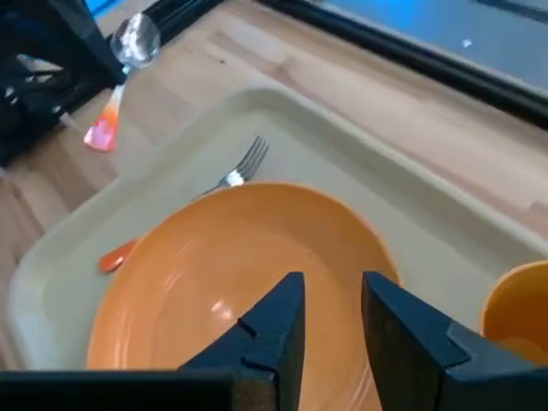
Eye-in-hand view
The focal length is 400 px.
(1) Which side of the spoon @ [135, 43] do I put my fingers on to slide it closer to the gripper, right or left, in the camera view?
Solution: Left
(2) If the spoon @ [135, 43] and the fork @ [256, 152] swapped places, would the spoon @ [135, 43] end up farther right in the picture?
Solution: Yes
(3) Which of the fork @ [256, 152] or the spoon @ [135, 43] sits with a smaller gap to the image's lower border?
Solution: The fork
